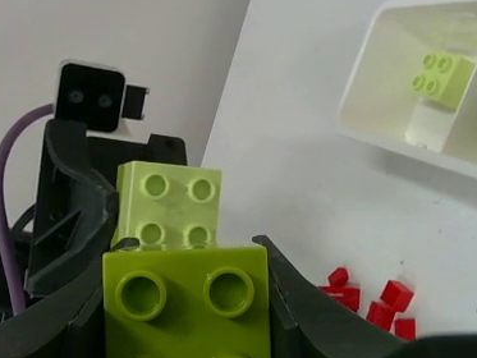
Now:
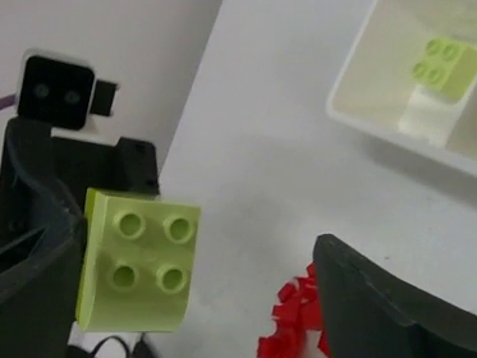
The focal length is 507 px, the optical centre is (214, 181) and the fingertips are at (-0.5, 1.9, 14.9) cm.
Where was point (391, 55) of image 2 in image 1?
[392, 71]
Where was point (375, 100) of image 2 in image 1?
[380, 114]
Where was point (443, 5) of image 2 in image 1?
[434, 22]
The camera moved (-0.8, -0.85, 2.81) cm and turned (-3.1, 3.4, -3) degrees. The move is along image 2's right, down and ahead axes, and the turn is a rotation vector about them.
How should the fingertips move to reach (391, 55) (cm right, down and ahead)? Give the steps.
Same point in image 1: (392, 71)
Lens distortion: small
Without the rotation = (392, 71) rotated by (3.1, -3.4, 3) degrees = (367, 53)
Parallax in x = 367 - 391 = -24 px
Pixels from centre = 367 - 214 = 153 px
Depth = (focal length · move right - pixels from centre · move ahead) / parallax = (507 · (-0.8) - 153 · 2.81) / (-24) = (-405.6 - 429.93) / (-24) = -835.53 / (-24) = 34.8 cm
Right of the camera ≈ 12.3 cm
Down from the camera ≈ -8.7 cm
From the fingertips = (right, down, depth) - fingertips = (12.3, -8.7, 34.8) - (-0.5, 1.9, 14.9) = (12.8, -10.6, 19.9) cm
Would the fingertips close on that exact spot? no
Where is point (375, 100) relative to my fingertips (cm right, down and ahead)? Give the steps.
Same point in image 1: (380, 114)
Lens distortion: small
Without the rotation = (380, 114) rotated by (3.1, -3.4, 3) degrees = (352, 95)
Parallax in x = 352 - 375 = -23 px
Pixels from centre = 352 - 214 = 138 px
Depth = (focal length · move right - pixels from centre · move ahead) / parallax = (507 · (-0.8) - 138 · 2.81) / (-23) = (-405.6 - 387.78) / (-23) = -793.38 / (-23) = 34.5 cm
Right of the camera = (x - centre x) · depth / focal length = (375 - 214) · 34.5 / 507 = 11.0 cm
Down from the camera = (y - centre y) · depth / focal length = (100 - 181) · 34.5 / 507 = -5.5 cm
From the fingertips = (right, down, depth) - fingertips = (11.0, -5.5, 34.5) - (-0.5, 1.9, 14.9) = (11.5, -7.4, 19.6) cm
Would the fingertips close on that exact spot? no
